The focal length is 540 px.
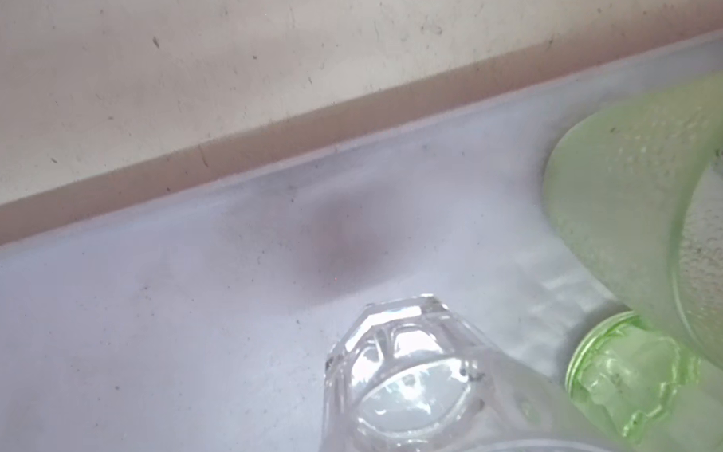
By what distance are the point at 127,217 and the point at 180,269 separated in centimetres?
2.4

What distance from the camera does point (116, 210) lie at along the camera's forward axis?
17.5 centimetres

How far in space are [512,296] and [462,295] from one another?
0.065ft

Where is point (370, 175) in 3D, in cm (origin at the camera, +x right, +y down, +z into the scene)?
(0.2, -1.6, 18.8)

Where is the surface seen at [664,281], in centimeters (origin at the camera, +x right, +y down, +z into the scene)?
(7.0, 1.2, 13.1)

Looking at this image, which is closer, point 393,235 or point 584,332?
point 393,235

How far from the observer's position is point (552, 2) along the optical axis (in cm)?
19.2

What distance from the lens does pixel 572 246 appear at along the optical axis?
0.19 m

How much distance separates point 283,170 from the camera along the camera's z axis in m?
0.18

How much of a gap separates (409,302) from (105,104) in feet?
0.41

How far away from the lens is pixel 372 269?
0.645ft

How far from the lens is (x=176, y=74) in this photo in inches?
6.72

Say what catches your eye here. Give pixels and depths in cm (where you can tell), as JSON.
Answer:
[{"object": "lavender tray", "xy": [43, 367], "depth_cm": 17.8}, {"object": "clear faceted tumbler", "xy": [457, 450]}]

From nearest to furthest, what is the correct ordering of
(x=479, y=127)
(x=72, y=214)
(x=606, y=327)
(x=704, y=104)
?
1. (x=704, y=104)
2. (x=72, y=214)
3. (x=479, y=127)
4. (x=606, y=327)

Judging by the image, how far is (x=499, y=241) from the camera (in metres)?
0.20

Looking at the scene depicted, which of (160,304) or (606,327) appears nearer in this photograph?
(160,304)

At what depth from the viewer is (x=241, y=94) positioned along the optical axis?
0.18 m

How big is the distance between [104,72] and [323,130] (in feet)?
0.24
